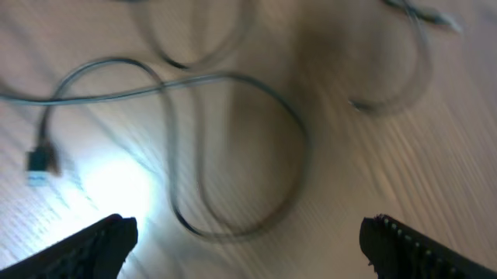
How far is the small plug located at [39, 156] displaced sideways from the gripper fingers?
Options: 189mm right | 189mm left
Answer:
189mm left
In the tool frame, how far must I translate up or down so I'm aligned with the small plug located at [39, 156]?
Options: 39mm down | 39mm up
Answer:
39mm down
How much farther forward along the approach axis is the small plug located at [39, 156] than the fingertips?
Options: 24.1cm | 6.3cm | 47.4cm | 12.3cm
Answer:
12.3cm
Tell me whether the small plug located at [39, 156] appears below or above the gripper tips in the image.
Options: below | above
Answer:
above
